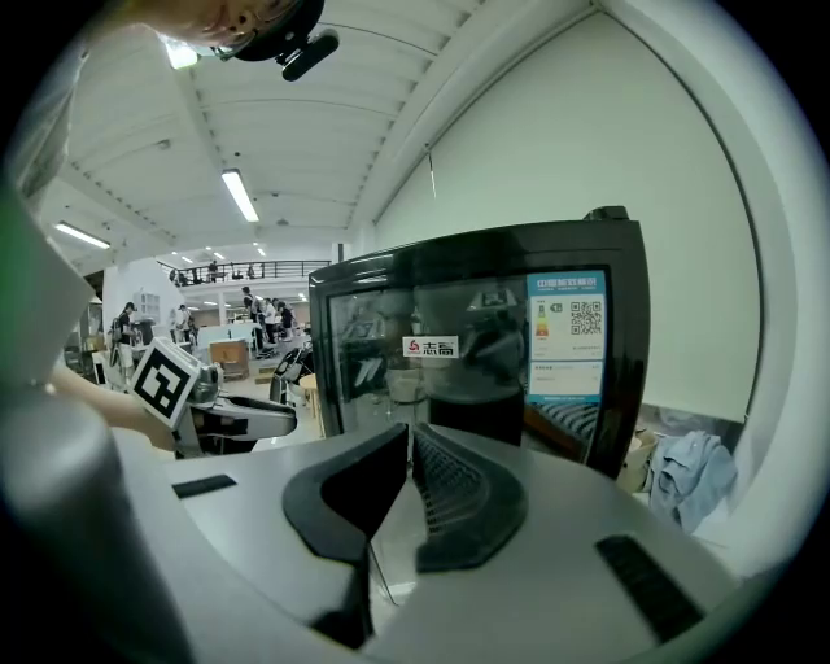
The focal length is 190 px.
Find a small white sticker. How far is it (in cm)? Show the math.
Position in the image: (416, 346)
Edges: (402, 346), (458, 346)
Size in pixels = 458 - 402 = 56 px
Real size ≈ 5.8 cm
Depth = focal length * real size / size in pixels = 190 * 5.8 / 56 = 19.7 cm
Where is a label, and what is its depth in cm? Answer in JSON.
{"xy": [566, 302], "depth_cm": 13.7}
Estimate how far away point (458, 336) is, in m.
0.18
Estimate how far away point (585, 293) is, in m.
0.13
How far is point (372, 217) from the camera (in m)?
2.92
